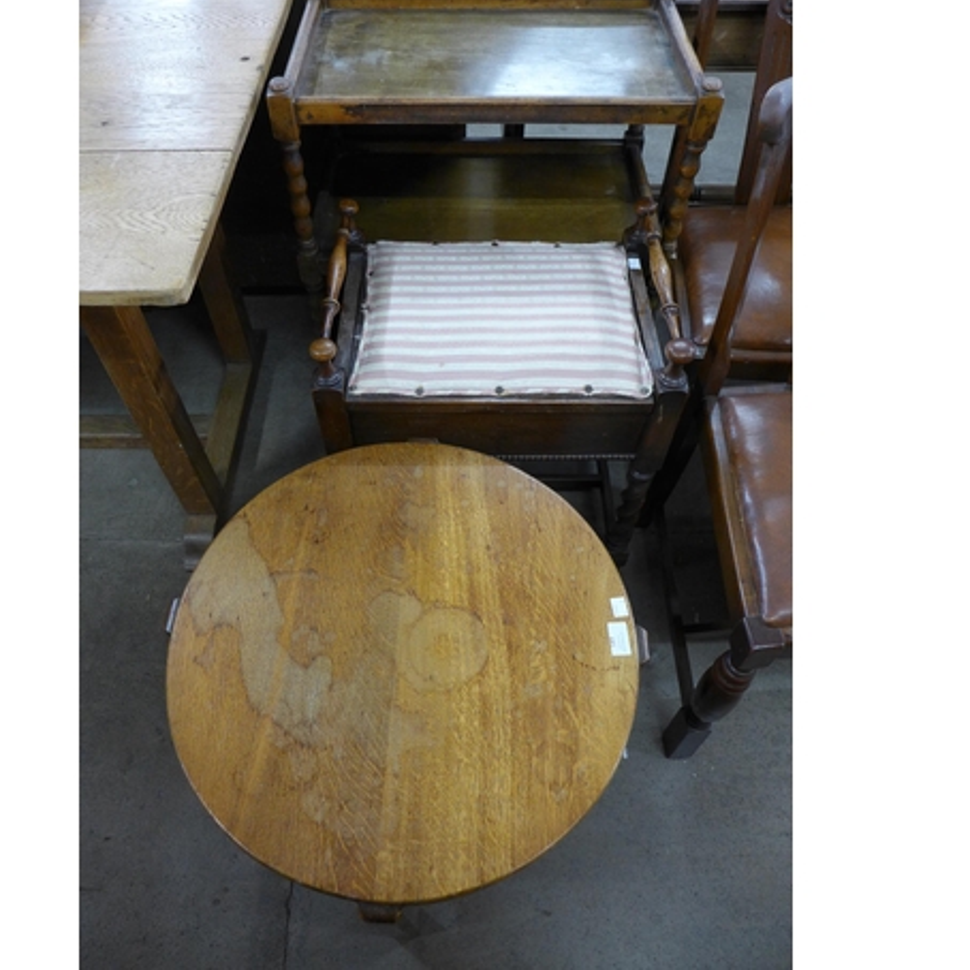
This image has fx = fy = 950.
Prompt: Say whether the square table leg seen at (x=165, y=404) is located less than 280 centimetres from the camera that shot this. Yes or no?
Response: yes

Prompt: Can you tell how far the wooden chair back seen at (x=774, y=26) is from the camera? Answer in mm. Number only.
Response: 1559

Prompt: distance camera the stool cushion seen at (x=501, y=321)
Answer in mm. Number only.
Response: 1459

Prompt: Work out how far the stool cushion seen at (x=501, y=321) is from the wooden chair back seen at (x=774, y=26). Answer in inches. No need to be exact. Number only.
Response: 27

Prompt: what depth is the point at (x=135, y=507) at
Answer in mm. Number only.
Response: 1973

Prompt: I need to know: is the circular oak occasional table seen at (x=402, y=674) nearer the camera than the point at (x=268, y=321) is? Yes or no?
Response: yes

